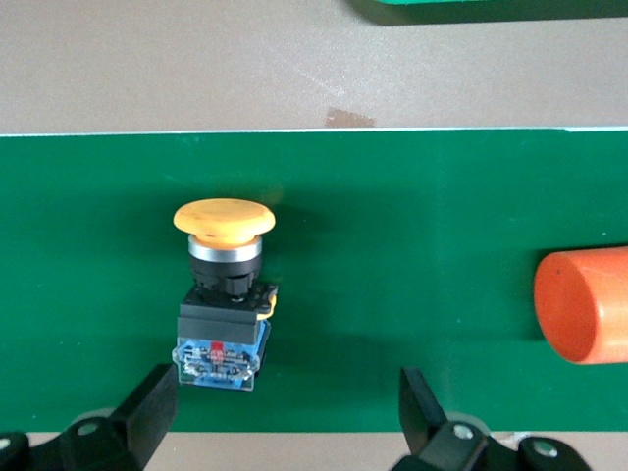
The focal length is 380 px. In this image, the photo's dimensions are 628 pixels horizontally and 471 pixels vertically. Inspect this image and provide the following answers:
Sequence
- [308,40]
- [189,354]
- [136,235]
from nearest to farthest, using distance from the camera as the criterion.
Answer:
[189,354], [136,235], [308,40]

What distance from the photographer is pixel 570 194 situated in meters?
0.165

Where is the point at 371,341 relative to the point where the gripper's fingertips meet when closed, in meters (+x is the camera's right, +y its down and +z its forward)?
(0.037, -0.009, 0.019)

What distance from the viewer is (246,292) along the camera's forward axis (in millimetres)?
159

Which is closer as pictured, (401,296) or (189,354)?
(189,354)

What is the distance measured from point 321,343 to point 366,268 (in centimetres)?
4.4

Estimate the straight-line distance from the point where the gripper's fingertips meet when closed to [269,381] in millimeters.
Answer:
30

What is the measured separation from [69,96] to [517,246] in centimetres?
26.2

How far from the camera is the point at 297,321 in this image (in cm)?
18.1

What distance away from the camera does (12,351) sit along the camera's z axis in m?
0.186

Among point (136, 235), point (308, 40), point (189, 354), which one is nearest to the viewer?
point (189, 354)

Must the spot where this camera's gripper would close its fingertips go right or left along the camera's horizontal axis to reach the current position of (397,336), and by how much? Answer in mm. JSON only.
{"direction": "right", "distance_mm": 50}

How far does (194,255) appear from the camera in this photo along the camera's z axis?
15.0 cm

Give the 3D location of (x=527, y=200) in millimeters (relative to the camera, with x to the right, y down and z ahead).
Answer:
(93, -16, 166)

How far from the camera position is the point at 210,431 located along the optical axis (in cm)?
19.4

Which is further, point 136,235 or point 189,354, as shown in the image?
point 136,235

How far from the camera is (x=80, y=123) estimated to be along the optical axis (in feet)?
0.755

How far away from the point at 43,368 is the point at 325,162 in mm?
173

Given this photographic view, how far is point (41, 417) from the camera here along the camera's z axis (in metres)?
0.194

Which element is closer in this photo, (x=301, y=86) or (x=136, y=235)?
(x=136, y=235)

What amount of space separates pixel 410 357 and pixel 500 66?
0.172 metres

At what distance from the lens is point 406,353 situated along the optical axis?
184mm

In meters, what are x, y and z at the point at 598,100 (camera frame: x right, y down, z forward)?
(0.165, -0.080, 0.221)

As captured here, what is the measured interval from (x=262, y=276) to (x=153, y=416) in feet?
0.235

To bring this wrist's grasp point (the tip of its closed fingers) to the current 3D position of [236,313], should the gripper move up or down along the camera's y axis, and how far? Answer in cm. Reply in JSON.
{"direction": "up", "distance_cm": 3.0}

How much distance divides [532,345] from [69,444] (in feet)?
0.618

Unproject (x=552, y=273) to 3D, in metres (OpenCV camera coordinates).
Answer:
(0.102, 0.016, 0.162)
